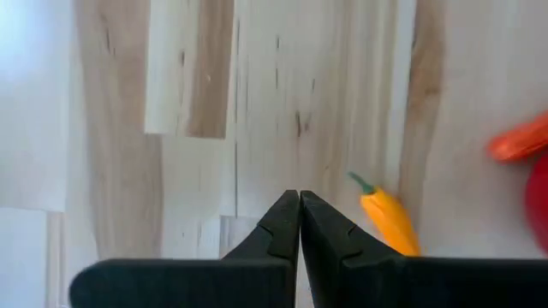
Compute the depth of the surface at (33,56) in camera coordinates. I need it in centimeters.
about 14.8 cm

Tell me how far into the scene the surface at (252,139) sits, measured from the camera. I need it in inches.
about 5.5 in

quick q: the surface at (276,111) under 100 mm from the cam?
no

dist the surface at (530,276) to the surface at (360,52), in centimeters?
about 11.8 cm

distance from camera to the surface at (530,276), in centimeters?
about 3.6 cm

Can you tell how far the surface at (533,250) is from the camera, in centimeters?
about 13.2 cm

